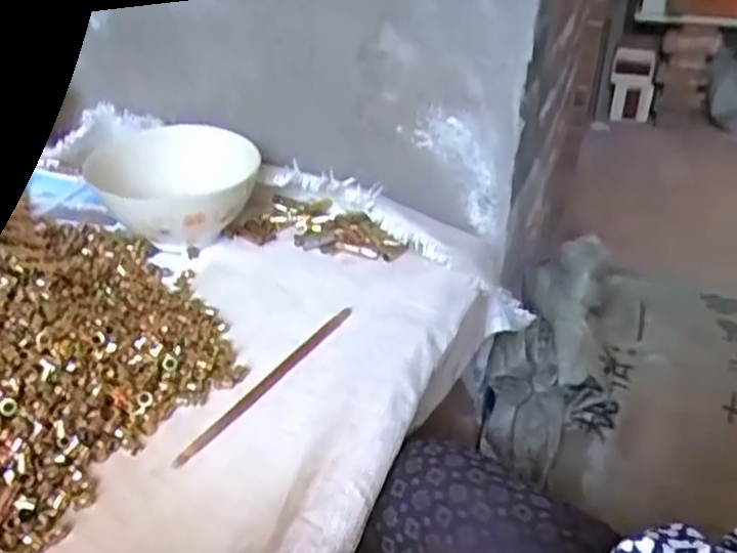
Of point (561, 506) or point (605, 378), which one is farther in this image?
point (605, 378)

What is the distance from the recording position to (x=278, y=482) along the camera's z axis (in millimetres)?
423

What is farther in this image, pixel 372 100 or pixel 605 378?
pixel 605 378

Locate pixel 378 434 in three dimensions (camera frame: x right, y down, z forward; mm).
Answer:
(6, 101, 447)

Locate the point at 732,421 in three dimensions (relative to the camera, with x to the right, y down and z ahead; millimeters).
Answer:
(397, 158, 761)

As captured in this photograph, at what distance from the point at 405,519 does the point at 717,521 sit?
1.453 ft

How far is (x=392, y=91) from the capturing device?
1.960 feet

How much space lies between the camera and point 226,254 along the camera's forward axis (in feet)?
2.079

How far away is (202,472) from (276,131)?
1.149 feet

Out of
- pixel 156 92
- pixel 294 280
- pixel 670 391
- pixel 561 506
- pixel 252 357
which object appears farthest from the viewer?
pixel 670 391

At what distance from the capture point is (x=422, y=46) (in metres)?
0.569

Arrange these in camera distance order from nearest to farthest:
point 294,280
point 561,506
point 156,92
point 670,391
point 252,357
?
point 561,506 → point 252,357 → point 294,280 → point 156,92 → point 670,391

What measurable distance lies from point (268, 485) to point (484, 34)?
37.0cm

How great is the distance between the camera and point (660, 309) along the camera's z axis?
88.6 centimetres

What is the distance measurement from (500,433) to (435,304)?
26.6cm

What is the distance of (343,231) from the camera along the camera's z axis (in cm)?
64.7

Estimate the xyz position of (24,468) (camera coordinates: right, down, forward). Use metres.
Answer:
(-0.207, 0.115, 0.419)

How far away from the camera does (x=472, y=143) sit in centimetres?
60.3

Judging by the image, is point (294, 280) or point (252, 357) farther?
point (294, 280)

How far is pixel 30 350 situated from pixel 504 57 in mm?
403

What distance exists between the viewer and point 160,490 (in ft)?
1.391

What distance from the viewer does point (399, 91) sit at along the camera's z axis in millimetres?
596

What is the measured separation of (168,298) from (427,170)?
0.838 feet
